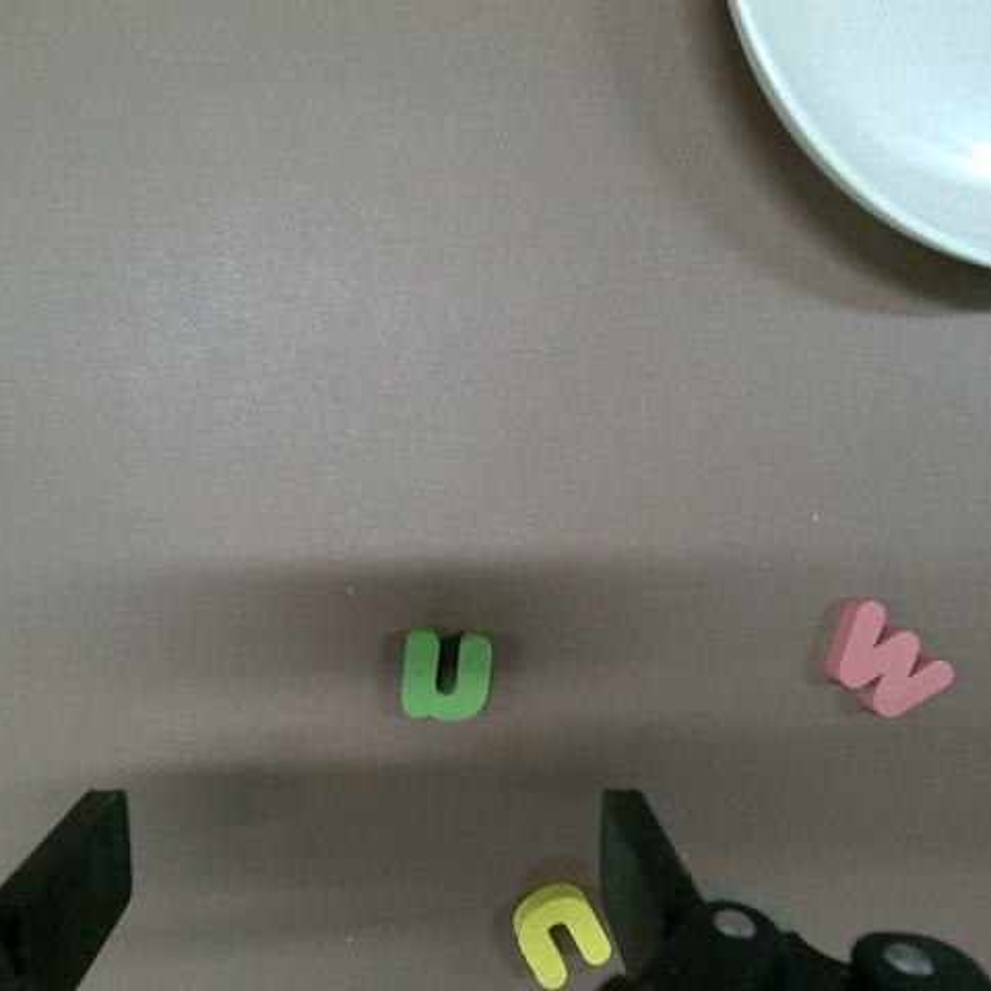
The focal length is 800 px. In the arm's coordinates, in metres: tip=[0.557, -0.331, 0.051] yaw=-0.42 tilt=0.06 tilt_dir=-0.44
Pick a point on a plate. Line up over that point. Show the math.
Plate: at (932, 108)
Going straight down, the gripper lands at: (368, 707)
Gap right in the image: about 0.157 m
Gap up in the image: about 0.163 m
Image right, in the arm's axes = (cos(yaw), sin(yaw)) = (cos(-0.42), sin(-0.42)) = (0.913, -0.408)
Image up, in the arm's axes = (-sin(yaw), cos(yaw)) = (0.408, 0.913)
Move = gap right * image right + gap up * image up = 0.157 * (0.913, -0.408) + 0.163 * (0.408, 0.913) = (0.210, 0.085) m
Target = tip + move = (0.557, -0.331) + (0.210, 0.085) = (0.767, -0.246) m
Distance to move = sqrt(0.210^2 + 0.085^2) = 0.227 m
Lined up before moving (within 0.02 m)? 0.227 >= 0.02, so no
